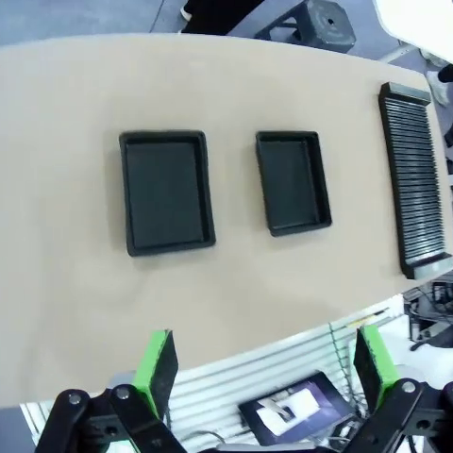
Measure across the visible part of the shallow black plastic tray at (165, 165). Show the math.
Physical size ≈ 18.7 cm
Edges: (163, 132), (171, 251)
Size in the image = √((171 - 163)² + (251 - 132)²) = 119 px
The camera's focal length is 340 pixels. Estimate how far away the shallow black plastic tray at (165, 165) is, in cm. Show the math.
Distance from the camera = focal length · physical size / size in the image = 340 · 18.7 / 119 = 53.4 cm
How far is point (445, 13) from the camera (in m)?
1.034
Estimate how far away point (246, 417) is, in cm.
69.2
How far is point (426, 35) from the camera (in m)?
0.930
